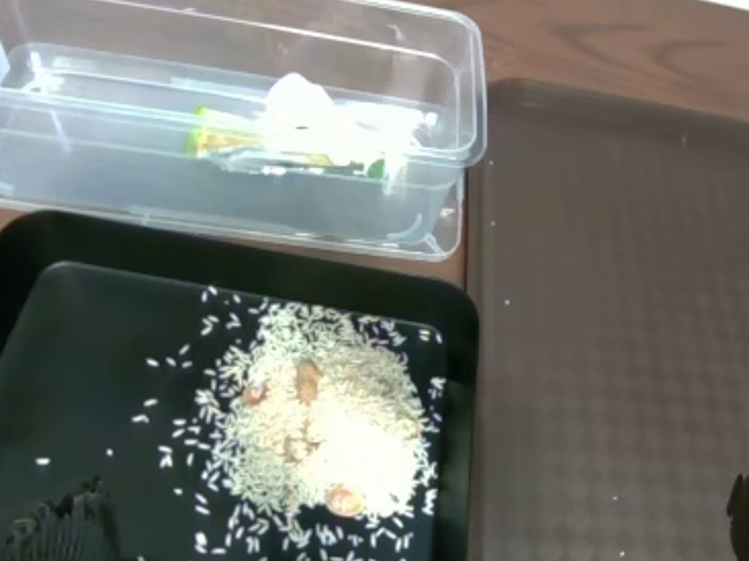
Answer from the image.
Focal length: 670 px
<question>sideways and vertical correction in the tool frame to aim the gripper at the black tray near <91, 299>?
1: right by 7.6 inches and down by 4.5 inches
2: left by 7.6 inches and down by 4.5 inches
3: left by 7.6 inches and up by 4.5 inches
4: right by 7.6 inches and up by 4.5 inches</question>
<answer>2: left by 7.6 inches and down by 4.5 inches</answer>
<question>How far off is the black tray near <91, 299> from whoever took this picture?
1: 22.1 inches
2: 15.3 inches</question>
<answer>2: 15.3 inches</answer>
